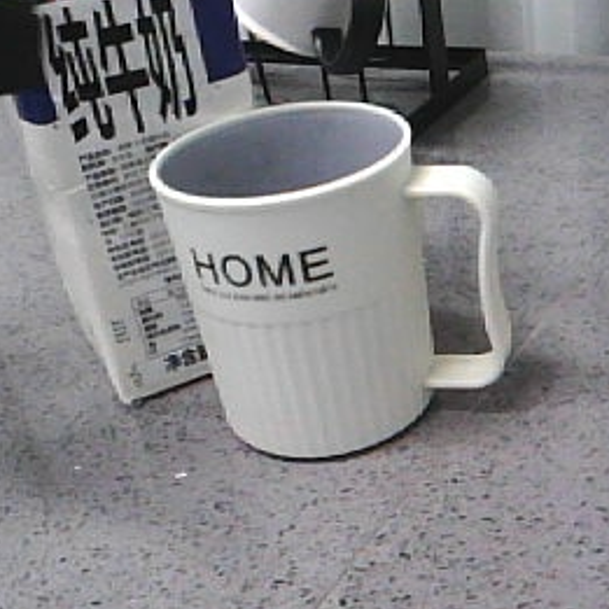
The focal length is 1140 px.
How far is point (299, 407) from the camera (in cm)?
36.3
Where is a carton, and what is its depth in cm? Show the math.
Pixel: (117, 143)
Edges: (24, 137), (247, 77)
Size in the image = √((247 - 24)² + (137 - 77)²) = 231 px
True size ≈ 7.5 cm
Distance = focal length · true size / size in the image = 1140 · 7.5 / 231 = 37.0 cm
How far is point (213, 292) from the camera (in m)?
0.35
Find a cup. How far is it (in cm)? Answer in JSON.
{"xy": [309, 281], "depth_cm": 33.6}
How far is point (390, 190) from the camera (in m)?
0.34
